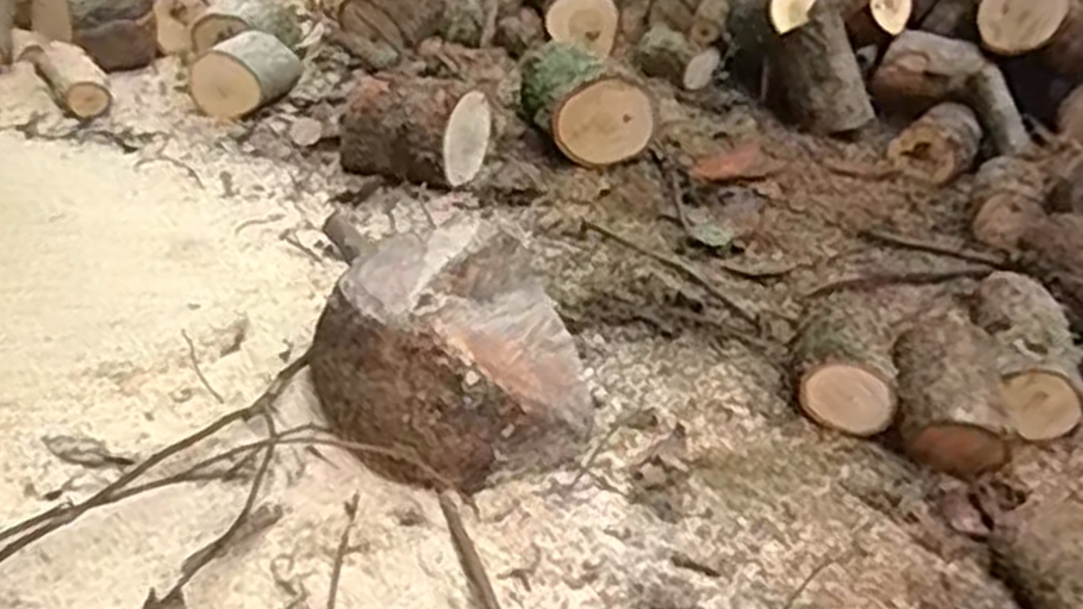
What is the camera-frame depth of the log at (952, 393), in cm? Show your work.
Edges: (932, 311), (968, 479)
Actual size parallel to the image plane ~ 23.1 cm
Size in the image = sqrt((968 - 932)**2 + (479 - 311)**2) = 172 px
Focal length ~ 1000 px
Distance from the camera = focal length * actual size / size in the image = 1000 * 23.1 / 172 = 134.3 cm
